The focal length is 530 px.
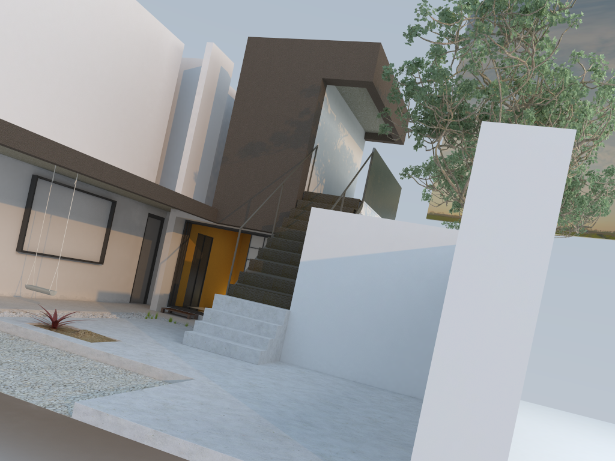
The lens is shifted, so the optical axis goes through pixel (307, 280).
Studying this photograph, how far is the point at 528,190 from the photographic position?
2.86 metres

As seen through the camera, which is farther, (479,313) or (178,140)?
(178,140)

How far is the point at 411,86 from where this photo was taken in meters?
8.29

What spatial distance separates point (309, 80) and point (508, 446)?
871cm

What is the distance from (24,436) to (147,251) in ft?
24.3

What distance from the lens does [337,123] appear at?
1127cm

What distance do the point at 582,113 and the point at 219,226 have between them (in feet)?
22.9

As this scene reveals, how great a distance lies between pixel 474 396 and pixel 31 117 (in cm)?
833

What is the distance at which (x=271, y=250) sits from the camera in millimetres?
8739

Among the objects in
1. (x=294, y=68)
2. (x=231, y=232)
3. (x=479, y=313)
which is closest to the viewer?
(x=479, y=313)

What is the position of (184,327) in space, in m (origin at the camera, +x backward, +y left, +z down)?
(-9.02, 2.09, 0.80)

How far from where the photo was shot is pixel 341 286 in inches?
289

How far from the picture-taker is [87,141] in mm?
9599

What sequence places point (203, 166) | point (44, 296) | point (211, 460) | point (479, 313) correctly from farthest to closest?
point (203, 166) > point (44, 296) > point (211, 460) > point (479, 313)

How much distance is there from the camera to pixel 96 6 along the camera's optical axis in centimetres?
920

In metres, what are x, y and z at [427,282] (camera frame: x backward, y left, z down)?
(-6.96, -1.57, 0.02)

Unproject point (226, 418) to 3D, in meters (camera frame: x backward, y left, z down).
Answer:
(-4.13, 0.63, 1.07)

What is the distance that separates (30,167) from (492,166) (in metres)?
8.00

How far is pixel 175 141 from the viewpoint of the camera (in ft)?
40.3

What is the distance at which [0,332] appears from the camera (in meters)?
6.02

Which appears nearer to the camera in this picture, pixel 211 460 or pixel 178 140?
pixel 211 460

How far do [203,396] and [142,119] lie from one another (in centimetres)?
793

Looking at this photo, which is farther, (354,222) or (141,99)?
(141,99)
